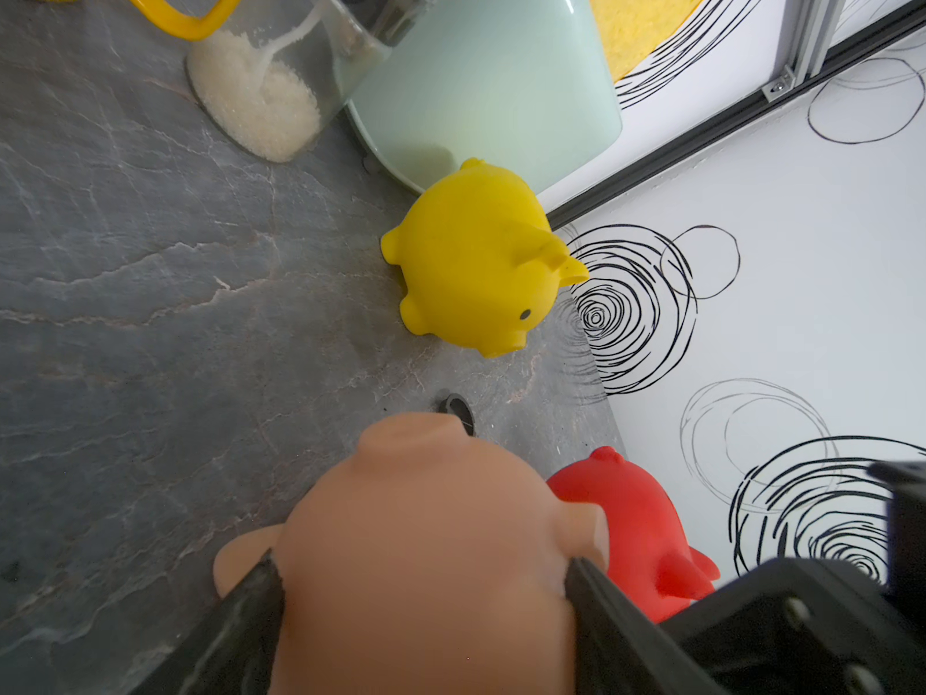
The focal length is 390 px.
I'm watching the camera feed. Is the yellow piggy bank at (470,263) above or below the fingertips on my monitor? above
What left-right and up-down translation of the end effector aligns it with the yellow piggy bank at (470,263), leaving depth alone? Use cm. 2.9 cm to the right and 2.7 cm up
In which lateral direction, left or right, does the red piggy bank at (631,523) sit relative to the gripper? right
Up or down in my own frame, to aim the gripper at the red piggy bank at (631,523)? down
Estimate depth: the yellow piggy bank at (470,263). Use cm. around 23.0 cm
